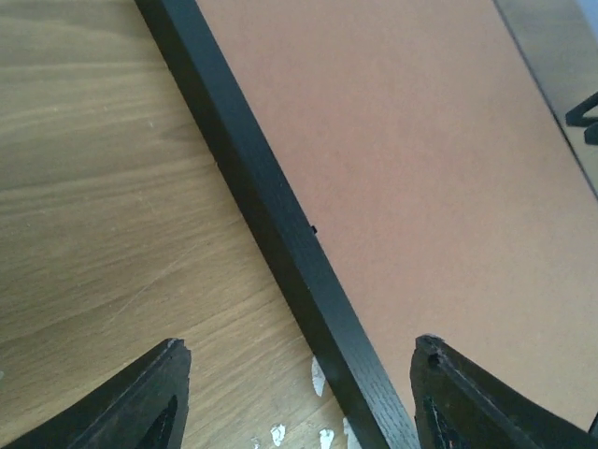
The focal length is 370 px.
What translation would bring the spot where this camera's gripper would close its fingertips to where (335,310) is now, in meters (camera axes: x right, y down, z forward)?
(0.018, 0.005, 0.083)

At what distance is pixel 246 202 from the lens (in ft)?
0.608

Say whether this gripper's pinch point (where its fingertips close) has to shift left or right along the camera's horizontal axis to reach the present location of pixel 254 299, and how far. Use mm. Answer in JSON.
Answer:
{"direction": "left", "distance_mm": 22}

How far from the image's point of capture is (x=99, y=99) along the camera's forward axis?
0.172 meters

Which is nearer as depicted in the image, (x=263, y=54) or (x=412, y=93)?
(x=263, y=54)

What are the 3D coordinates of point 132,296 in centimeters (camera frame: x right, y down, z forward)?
(-7.1, 2.9, 15.7)

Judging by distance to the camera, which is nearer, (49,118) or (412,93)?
(49,118)

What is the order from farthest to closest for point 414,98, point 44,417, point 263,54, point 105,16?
point 414,98
point 263,54
point 105,16
point 44,417

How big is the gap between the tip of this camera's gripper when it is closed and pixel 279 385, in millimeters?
93

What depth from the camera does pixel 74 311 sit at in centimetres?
14.5

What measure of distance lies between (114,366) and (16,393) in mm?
32

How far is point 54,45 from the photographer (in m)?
0.168

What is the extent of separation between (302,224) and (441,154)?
16.3 cm

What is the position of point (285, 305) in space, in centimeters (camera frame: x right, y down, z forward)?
(-0.6, 4.0, 19.0)

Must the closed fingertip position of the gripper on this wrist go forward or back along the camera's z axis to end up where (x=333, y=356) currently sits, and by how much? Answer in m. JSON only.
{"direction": "forward", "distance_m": 0.083}

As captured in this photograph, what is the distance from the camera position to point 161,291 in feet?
0.534

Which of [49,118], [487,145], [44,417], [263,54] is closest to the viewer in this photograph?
[44,417]

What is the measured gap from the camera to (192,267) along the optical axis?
0.172 meters

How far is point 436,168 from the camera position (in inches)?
10.99

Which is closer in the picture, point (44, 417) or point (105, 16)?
point (44, 417)

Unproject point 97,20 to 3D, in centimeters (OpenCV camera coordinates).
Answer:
(-10.0, -10.4, 18.2)

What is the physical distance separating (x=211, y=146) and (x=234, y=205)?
33mm

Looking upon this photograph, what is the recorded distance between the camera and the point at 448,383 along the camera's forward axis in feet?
0.243

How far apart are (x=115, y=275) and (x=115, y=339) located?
0.086 ft

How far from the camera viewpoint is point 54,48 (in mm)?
168

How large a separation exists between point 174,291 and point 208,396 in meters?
0.049

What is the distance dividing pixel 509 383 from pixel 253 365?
0.189 m
